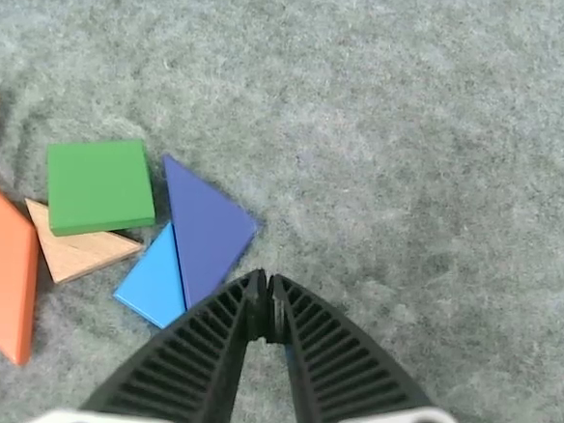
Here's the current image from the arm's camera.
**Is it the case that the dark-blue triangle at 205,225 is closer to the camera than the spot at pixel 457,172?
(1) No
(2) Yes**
(2) Yes

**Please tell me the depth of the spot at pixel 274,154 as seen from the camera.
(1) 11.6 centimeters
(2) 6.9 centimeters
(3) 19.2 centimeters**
(3) 19.2 centimeters

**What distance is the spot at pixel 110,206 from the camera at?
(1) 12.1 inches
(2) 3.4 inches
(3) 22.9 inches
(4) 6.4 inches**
(4) 6.4 inches

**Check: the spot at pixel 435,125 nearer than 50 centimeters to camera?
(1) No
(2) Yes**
(2) Yes

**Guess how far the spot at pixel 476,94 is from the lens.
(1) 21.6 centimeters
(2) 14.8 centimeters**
(1) 21.6 centimeters

